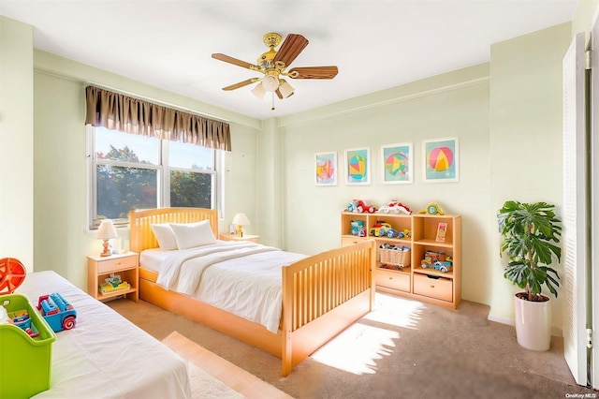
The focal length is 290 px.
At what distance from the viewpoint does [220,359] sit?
2184 mm

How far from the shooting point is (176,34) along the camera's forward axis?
2545mm

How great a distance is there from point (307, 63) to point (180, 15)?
1.30 m

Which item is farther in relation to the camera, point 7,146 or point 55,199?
point 55,199

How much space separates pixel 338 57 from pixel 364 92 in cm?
113

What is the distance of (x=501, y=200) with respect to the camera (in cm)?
273

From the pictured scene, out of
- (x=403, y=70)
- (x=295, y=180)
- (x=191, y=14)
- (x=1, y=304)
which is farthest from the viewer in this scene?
(x=295, y=180)

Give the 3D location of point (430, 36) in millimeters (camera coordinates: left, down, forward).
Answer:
(-1191, -1479, 2592)

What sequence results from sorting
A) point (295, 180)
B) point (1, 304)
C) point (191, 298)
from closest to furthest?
point (1, 304) → point (191, 298) → point (295, 180)

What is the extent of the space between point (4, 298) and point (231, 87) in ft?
7.33

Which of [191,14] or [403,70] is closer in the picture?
[191,14]

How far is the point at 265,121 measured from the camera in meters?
5.24

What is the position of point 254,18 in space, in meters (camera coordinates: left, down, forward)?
(0.37, -1.47, 2.32)

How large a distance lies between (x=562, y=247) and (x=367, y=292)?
1729 millimetres

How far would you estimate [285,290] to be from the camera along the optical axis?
2020mm

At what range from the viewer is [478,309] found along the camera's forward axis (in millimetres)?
3123

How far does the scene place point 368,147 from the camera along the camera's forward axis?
13.6 feet

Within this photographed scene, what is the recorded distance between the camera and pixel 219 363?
2125 mm

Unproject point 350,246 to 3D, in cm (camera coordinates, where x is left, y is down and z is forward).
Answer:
(-49, 46, 276)

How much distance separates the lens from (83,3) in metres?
2.17

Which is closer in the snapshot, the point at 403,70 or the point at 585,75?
the point at 585,75

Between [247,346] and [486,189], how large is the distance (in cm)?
300

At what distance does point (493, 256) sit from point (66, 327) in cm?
330
